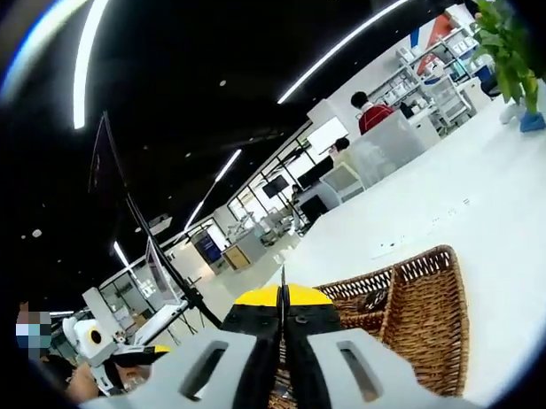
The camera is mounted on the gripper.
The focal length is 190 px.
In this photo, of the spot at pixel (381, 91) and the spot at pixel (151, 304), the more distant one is the spot at pixel (151, 304).
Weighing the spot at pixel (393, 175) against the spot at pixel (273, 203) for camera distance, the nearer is the spot at pixel (393, 175).
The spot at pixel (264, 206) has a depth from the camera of 5.04 meters.
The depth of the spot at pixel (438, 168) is 0.43 meters.
